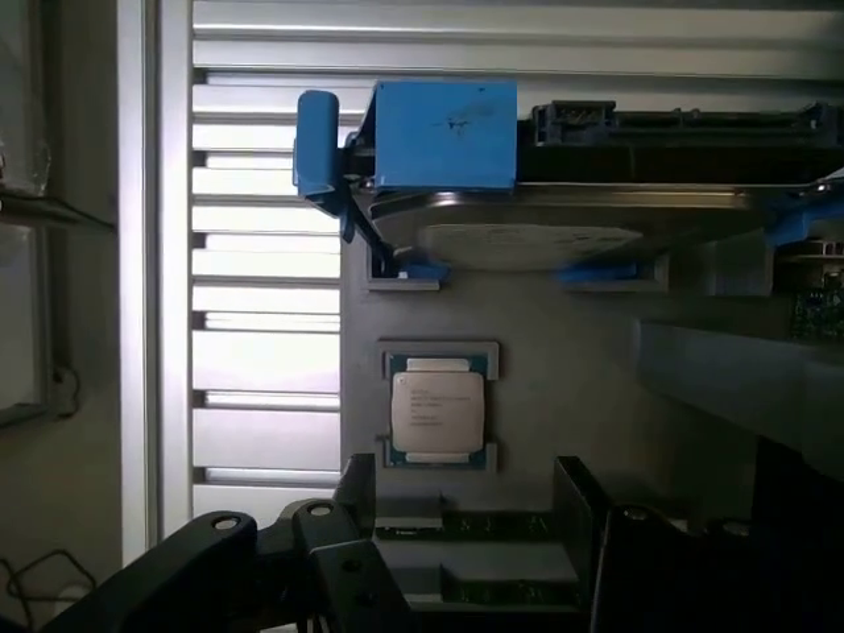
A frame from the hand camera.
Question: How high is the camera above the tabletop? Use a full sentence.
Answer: The camera is 25.2 centimetres above the tabletop.

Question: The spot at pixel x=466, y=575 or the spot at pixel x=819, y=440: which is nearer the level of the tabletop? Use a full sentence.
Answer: Of the spot at pixel x=466, y=575 and the spot at pixel x=819, y=440, the spot at pixel x=466, y=575 is lower.

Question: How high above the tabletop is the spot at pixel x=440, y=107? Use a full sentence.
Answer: Relative to the tabletop, the height of the spot at pixel x=440, y=107 is 15.6 centimetres.

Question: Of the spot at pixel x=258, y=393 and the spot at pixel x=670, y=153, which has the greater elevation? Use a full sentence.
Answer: The one that's higher is the spot at pixel x=670, y=153.

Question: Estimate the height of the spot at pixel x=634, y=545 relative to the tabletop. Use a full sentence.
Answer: The spot at pixel x=634, y=545 is 15.7 centimetres above the tabletop.

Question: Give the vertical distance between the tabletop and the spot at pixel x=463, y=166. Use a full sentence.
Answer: Relative to the tabletop, the height of the spot at pixel x=463, y=166 is 15.7 centimetres.

